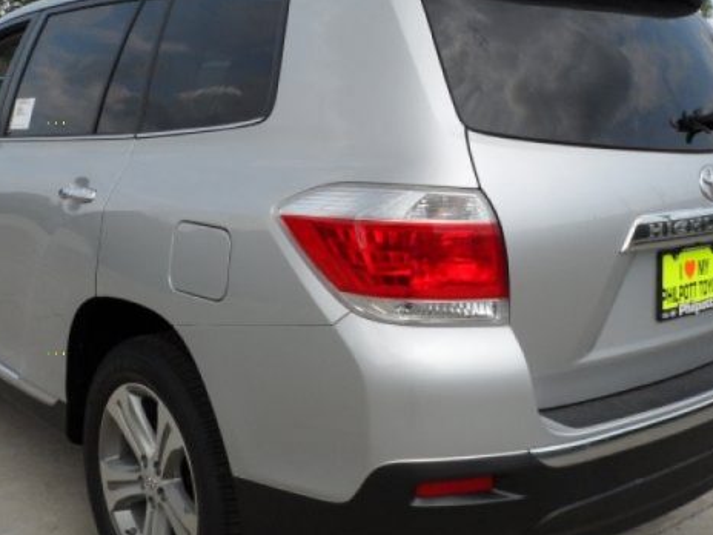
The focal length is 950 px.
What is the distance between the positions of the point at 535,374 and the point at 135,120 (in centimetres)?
139

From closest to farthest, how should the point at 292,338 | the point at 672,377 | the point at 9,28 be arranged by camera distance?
the point at 292,338, the point at 672,377, the point at 9,28

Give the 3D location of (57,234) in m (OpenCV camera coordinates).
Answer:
(-0.89, -0.10, 2.84)

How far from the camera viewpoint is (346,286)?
197 cm

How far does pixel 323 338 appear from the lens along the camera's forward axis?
197 centimetres

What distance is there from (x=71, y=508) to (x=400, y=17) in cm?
217

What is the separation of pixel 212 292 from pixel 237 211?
0.20 m

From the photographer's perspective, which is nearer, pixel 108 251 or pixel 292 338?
pixel 292 338

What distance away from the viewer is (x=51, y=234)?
2869mm

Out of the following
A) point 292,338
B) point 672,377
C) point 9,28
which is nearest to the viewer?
point 292,338

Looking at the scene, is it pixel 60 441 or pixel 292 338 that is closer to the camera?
pixel 292 338

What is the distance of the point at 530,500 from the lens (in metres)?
2.00

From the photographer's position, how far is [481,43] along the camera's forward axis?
217 centimetres

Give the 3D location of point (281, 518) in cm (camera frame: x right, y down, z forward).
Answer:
(-17, 56, 212)

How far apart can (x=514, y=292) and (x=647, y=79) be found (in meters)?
0.81

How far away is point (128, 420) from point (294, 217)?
922 mm

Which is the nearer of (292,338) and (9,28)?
(292,338)

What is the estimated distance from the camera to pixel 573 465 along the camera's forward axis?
6.67 ft

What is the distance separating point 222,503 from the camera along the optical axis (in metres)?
2.27

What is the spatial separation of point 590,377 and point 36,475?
234cm

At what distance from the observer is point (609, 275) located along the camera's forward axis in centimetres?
216

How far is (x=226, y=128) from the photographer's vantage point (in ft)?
7.83

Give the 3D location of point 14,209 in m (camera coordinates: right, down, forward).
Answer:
(-1.12, -0.19, 3.11)
